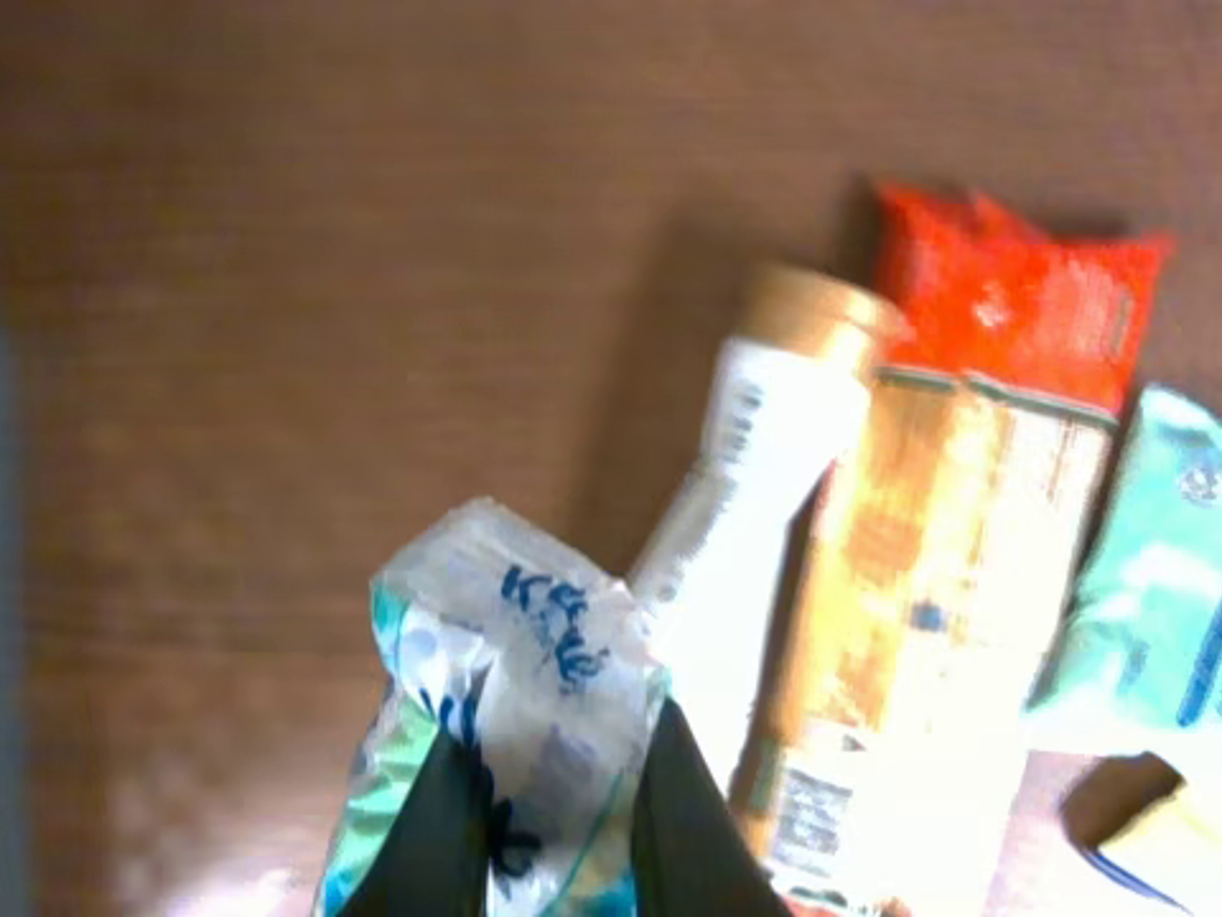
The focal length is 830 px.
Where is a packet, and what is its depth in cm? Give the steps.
Location: (953, 513)
Endpoints: (809, 532), (1064, 592)
Span in the image = sqrt((1064 - 809)^2 + (592 - 532)^2) = 262 px
True span: about 8.5 cm
Distance = focal length * true span / span in the image = 830 * 8.5 / 262 = 26.9 cm
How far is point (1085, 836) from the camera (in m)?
0.304
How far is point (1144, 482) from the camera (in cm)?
27.4
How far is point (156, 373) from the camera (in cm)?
33.4
